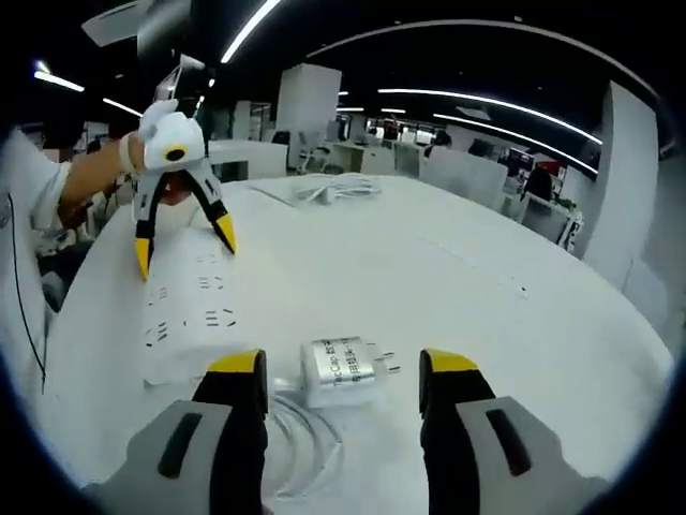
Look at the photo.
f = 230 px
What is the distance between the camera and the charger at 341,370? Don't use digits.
One hundred fourteen millimetres
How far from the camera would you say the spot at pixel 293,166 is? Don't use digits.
Three thousand eight hundred fifty-five millimetres
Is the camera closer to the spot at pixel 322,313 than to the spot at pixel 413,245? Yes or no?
Yes
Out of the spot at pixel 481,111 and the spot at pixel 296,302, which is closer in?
The spot at pixel 296,302
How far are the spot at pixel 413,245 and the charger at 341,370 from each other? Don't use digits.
Two hundred seventy-five millimetres
